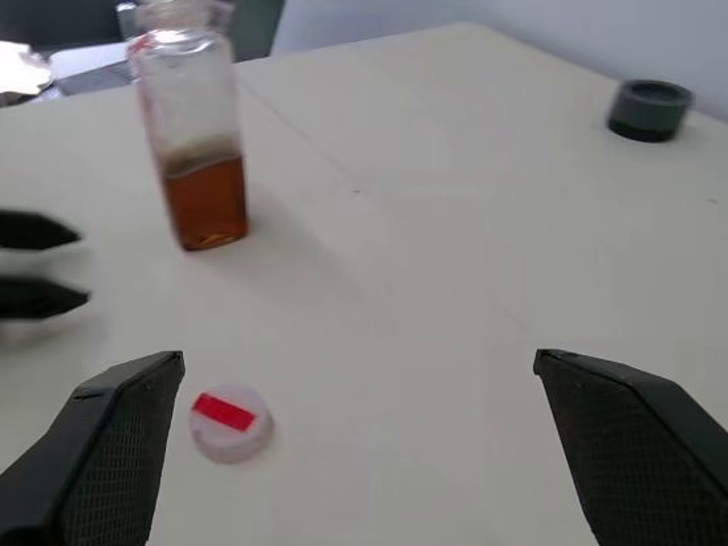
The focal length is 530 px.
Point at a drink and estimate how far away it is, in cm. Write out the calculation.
Position in the image: (206, 198)
Edge pixels: (168, 207), (244, 201)
Size in pixels = √((244 − 168)² + (207 − 201)²) = 76 px
True size ≈ 5.4 cm
Depth = focal length × true size ÷ size in pixels = 530 × 5.4 ÷ 76 = 37.7 cm
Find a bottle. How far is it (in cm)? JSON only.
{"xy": [179, 60], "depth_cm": 30.3}
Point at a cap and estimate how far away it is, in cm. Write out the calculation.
Position in the image: (649, 111)
Edge pixels: (616, 99), (682, 121)
Size in pixels = √((682 − 616)² + (121 − 99)²) = 70 px
True size ≈ 6.4 cm
Depth = focal length × true size ÷ size in pixels = 530 × 6.4 ÷ 70 = 48.5 cm
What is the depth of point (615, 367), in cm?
8.5
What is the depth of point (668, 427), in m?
0.07
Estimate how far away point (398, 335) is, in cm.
31.9
